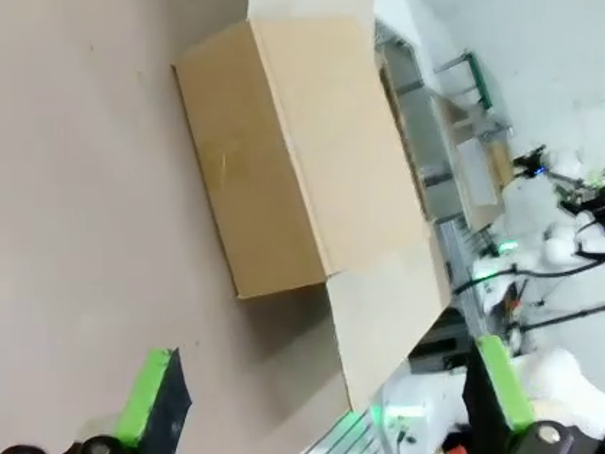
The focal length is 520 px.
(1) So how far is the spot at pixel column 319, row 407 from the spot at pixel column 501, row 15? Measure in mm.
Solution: 3192 mm
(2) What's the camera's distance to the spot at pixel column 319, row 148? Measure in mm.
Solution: 485 mm
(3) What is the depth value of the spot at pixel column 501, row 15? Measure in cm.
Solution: 304.7 cm
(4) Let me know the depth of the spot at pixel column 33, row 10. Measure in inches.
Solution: 14.1 in
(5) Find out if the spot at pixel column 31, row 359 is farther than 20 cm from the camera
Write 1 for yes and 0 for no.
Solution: 1
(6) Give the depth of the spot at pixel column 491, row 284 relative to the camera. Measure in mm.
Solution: 1992 mm
